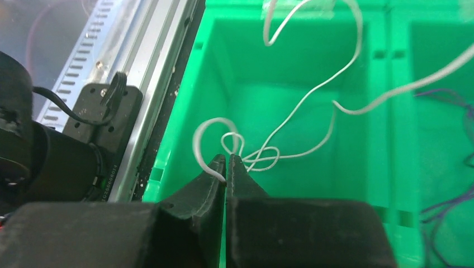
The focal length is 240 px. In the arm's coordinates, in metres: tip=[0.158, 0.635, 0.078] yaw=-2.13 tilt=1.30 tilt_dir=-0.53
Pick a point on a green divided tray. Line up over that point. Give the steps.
Green divided tray: at (431, 34)
Spot straight below the gripper: (236, 181)
Error right in the picture: about 0.130 m
Error up in the picture: about 0.069 m
Picture right, in the arm's axes = (cos(yaw), sin(yaw)) = (cos(-2.13), sin(-2.13)) = (-0.531, -0.848)
Picture up, in the arm's axes = (-sin(yaw), cos(yaw)) = (0.848, -0.531)
Move = error right * picture right + error up * picture up = 0.130 * (-0.531, -0.848) + 0.069 * (0.848, -0.531) = (-0.011, -0.147) m
New position = tip + move = (0.158, 0.635) + (-0.011, -0.147) = (0.147, 0.488) m
Distance to move = sqrt((-0.011)^2 + (-0.147)^2) = 0.147 m
Lined up before moving (within 0.02 m)? 0.147 >= 0.02, so no
